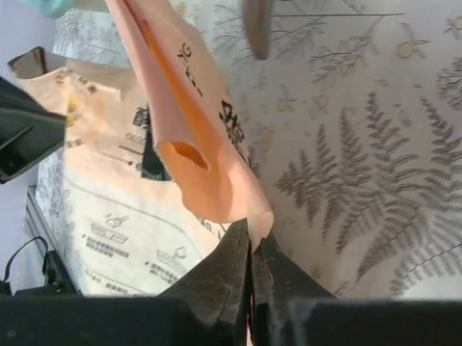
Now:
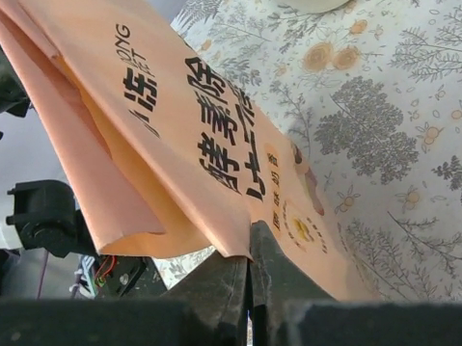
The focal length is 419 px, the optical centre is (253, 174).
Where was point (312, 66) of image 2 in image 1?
hidden
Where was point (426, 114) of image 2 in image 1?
[256, 111]
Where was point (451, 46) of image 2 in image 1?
hidden
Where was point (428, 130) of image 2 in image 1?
[261, 133]
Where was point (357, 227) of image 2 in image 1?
hidden
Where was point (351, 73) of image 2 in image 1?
hidden
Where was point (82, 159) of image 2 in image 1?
moved
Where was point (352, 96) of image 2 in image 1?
hidden
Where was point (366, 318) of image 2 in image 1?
on the gripper
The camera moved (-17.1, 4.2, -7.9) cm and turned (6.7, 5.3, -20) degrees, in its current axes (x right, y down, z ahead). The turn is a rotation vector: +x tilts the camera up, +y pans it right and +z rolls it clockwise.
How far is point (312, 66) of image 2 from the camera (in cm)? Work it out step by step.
In image 1: hidden, so can't triangulate
Estimated depth ≈ 48.7 cm
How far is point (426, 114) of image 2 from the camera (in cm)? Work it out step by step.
In image 1: (256, 111)
Lens distortion: small
With the camera's turn undone = (256, 111) rotated by (-6.7, -5.3, 20) degrees = (231, 158)
Disparity in x = 231 - 426 = -195 px
Pixels from centre = 231 - 253 = -22 px
Depth = (focal length * move right - pixels from centre * move ahead) / disparity = (419 * (-17.1) - (-22) * (-7.9)) / (-195) = (-7164.9 - 173.8) / (-195) = -7338.7 / (-195) = 37.6 cm
